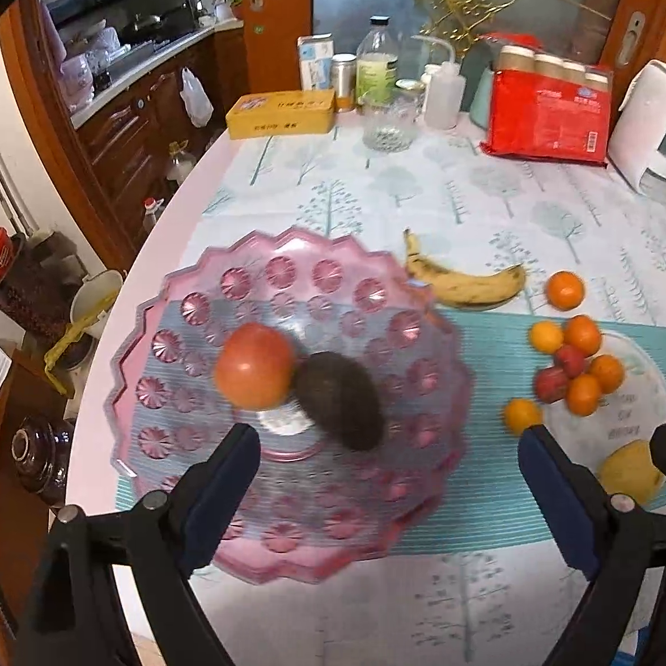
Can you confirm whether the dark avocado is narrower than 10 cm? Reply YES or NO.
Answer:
YES.
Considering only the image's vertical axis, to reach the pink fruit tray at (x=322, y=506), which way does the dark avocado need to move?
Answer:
Down.
